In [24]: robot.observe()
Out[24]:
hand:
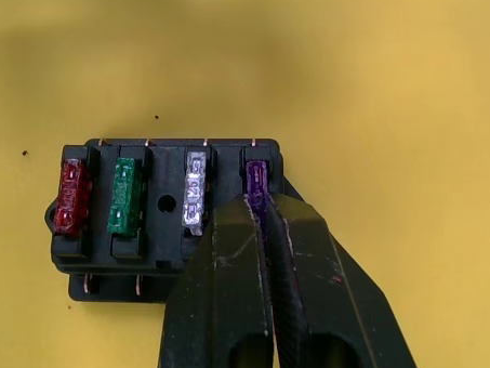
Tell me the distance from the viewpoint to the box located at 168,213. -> Somewhere near 127 millimetres.
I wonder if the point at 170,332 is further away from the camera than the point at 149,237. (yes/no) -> no
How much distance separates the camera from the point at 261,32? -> Around 167 millimetres.
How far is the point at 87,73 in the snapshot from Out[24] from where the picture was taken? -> The depth is 159 millimetres.
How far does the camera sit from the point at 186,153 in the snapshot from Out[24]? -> Its depth is about 123 millimetres.
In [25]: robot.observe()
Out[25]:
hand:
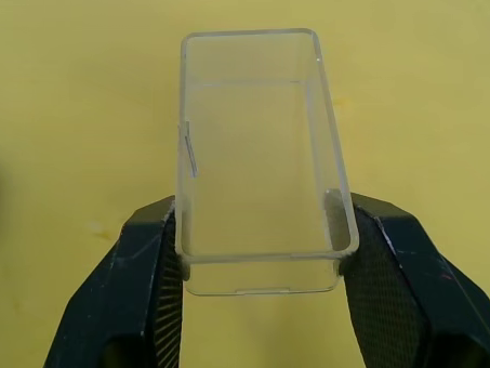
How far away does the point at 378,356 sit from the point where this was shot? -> Around 74 millimetres.
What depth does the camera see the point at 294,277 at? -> Approximately 89 millimetres.
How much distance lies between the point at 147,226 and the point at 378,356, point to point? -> approx 46 millimetres
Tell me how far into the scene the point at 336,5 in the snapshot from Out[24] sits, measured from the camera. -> Approximately 171 millimetres.
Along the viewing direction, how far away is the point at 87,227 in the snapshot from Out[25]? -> The point at 87,227 in the snapshot from Out[25] sits about 150 millimetres away.
